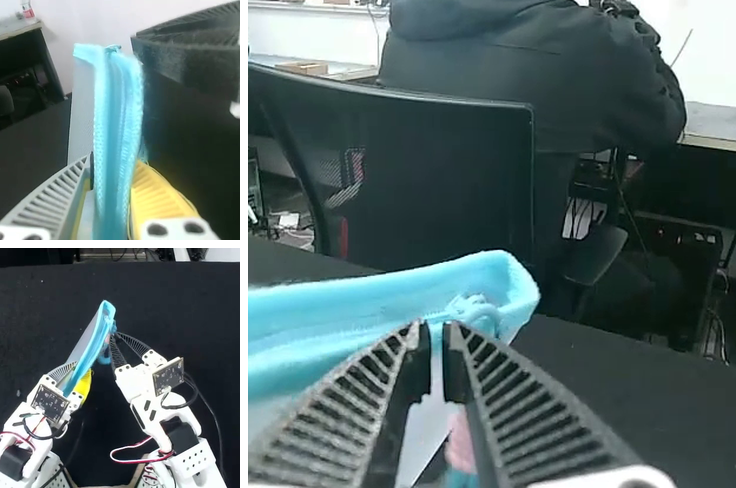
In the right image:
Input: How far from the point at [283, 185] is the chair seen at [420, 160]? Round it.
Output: 166cm.
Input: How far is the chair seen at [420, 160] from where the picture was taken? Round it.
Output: 70cm.
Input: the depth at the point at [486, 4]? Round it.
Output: 70cm.
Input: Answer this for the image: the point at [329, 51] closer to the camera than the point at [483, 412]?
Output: No.
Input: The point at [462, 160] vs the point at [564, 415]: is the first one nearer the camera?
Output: No.
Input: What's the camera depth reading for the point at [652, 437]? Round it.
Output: 37cm.
